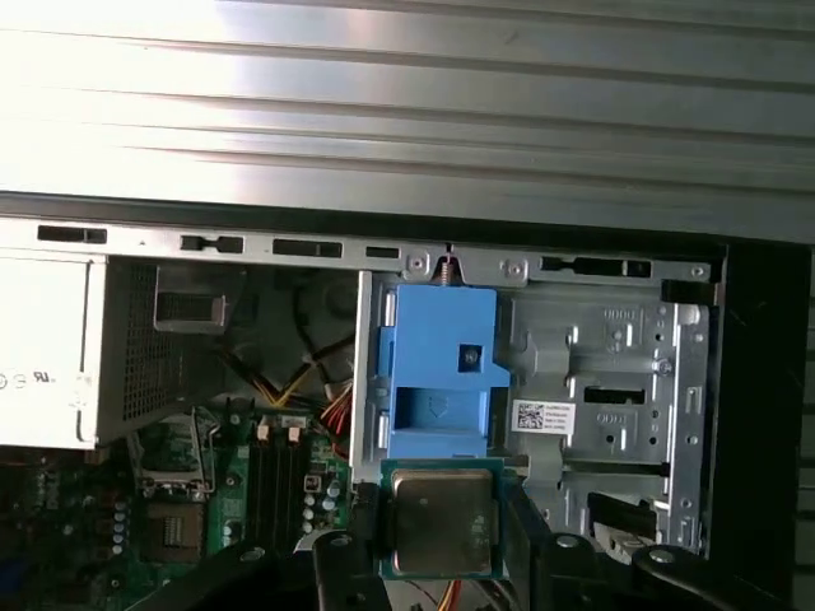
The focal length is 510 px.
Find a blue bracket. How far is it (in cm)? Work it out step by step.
Position in the image: (437, 353)
Opposite edges: (377, 371), (508, 371)
Size in the image = 508 - 377 = 131 px
Real size ~ 5.1 cm
Depth = focal length * real size / size in the image = 510 * 5.1 / 131 = 19.9 cm
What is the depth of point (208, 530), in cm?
34.4
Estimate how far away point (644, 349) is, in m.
0.206
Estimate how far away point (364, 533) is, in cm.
11.5
